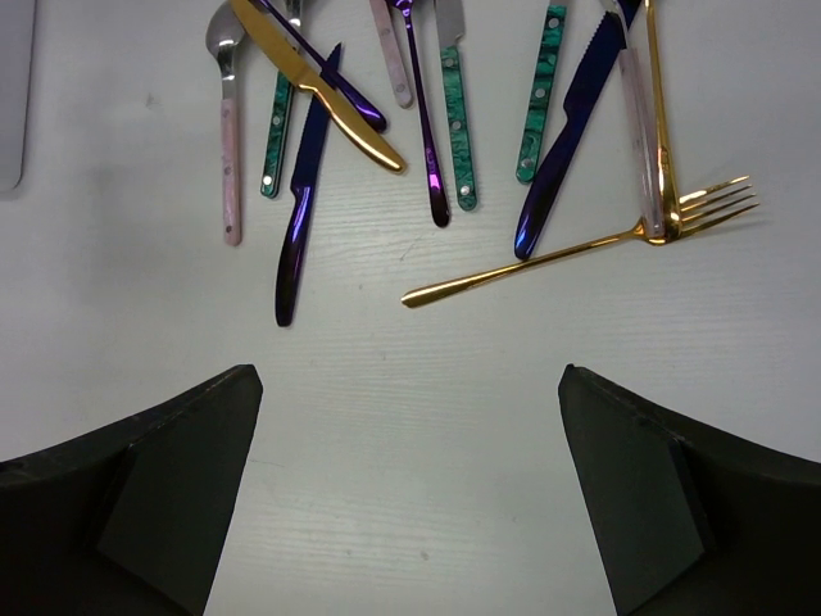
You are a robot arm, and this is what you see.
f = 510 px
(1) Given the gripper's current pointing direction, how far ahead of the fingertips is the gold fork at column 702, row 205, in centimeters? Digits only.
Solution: 15.4
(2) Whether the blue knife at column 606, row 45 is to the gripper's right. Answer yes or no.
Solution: Yes.
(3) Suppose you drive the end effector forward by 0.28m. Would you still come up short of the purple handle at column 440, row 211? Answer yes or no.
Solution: No.
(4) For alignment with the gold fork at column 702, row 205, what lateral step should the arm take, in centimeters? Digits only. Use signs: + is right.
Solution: 17.1
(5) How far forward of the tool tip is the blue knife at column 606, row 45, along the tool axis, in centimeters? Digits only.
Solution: 24.6
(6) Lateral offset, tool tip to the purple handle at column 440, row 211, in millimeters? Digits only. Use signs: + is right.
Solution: 22
